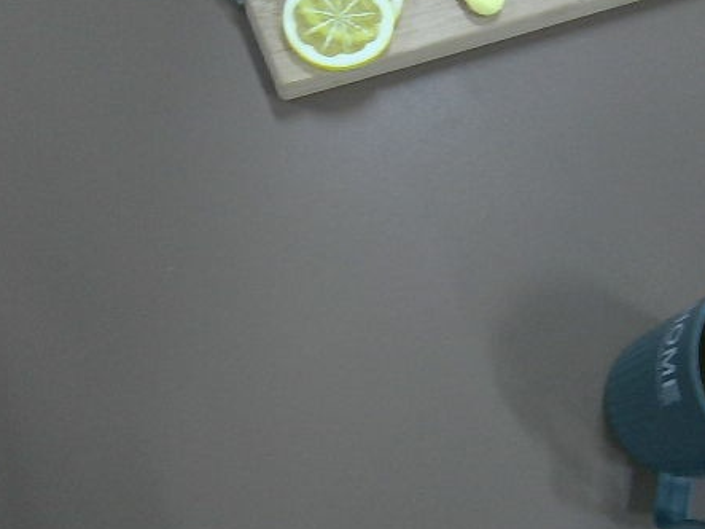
Query: How far away does the spot at pixel x=8, y=458 sit from the point where this was shot? I need it in millimeters. A rough figure will do.
Result: approx. 345 millimeters
Query: Tell me the distance between the spot at pixel x=618, y=279 and the spot at pixel x=109, y=40. I need it in millimeters. A rough figure will do.
Result: approx. 305 millimeters
Query: Distance of the spot at pixel x=301, y=344 relative to the spot at pixel x=8, y=458? I need it in millimeters. A rough figure will do.
Result: approx. 141 millimeters
Query: What distance separates the spot at pixel x=109, y=40 from the camera? I need it in millimeters. A rough figure will do.
Result: approx. 417 millimeters
